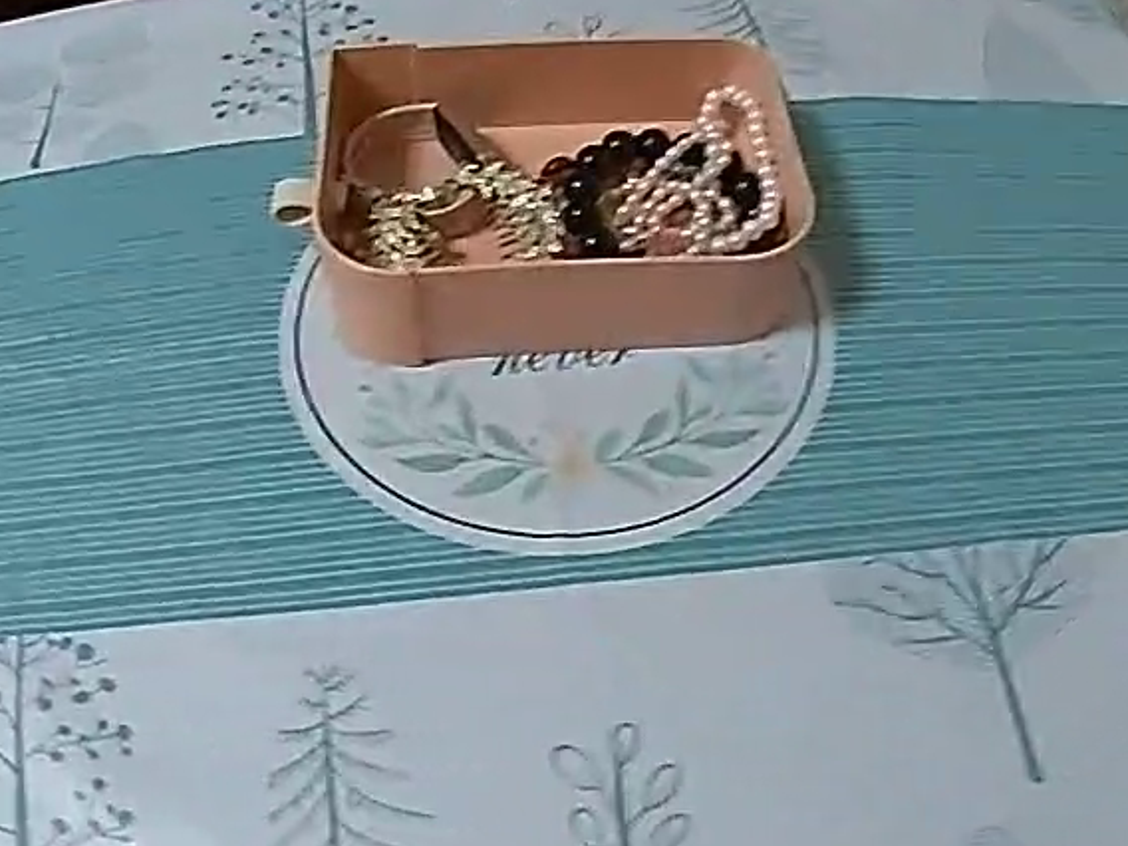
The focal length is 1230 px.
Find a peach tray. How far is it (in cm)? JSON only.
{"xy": [549, 96], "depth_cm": 48.3}
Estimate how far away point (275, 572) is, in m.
0.394
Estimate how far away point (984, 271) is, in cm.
45.6
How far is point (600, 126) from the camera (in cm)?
49.6
